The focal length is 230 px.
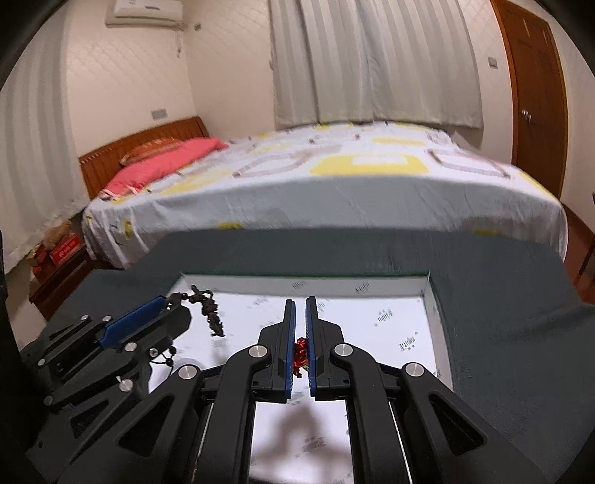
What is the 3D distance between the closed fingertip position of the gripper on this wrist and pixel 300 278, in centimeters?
12.9

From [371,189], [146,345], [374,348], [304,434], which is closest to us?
[146,345]

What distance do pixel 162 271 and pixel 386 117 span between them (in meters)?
1.68

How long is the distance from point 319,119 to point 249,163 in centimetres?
111.3

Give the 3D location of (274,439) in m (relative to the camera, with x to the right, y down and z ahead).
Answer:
(-0.022, 0.154, 0.137)

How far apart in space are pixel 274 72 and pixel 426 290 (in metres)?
1.94

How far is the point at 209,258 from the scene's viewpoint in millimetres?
412

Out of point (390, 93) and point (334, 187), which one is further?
point (390, 93)

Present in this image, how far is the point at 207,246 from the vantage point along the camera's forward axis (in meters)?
0.46

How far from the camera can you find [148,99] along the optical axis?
4.230 ft

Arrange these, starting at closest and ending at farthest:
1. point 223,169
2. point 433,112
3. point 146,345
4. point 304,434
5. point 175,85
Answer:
point 146,345 → point 304,434 → point 223,169 → point 433,112 → point 175,85

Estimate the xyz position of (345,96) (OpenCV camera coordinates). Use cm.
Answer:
(32.7, -112.4, 137.7)

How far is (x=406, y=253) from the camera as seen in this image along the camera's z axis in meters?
0.33

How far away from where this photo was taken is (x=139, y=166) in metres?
1.01

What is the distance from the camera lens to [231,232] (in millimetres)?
498

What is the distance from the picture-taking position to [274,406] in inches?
6.42

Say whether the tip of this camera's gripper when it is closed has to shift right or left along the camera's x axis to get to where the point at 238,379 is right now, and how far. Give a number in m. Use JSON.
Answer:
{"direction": "left", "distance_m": 0.021}

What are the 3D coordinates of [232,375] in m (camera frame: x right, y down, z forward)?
(-0.022, 0.041, 0.064)

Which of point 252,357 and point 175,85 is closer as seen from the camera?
point 252,357

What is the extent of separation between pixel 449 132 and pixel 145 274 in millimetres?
1944

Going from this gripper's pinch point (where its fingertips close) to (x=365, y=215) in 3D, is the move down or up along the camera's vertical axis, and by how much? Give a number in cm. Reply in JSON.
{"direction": "up", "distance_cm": 10.1}

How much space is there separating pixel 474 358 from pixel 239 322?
26.1cm

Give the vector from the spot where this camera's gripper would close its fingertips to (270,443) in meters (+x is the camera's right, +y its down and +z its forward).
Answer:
(-0.025, 0.120, 0.005)

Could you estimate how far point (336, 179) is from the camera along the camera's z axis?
0.42 metres

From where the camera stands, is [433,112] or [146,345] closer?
[146,345]

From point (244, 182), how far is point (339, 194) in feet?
0.81

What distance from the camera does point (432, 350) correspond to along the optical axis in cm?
17.6
